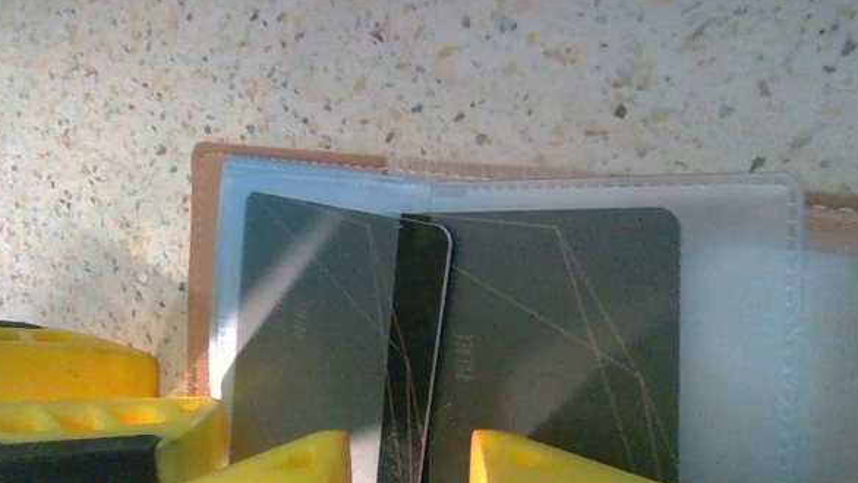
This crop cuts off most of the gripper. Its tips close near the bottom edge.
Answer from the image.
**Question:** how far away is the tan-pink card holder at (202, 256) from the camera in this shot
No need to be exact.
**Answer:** 15 cm.

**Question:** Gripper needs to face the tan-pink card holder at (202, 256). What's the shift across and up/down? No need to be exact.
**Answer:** Left 6 cm, up 0 cm.

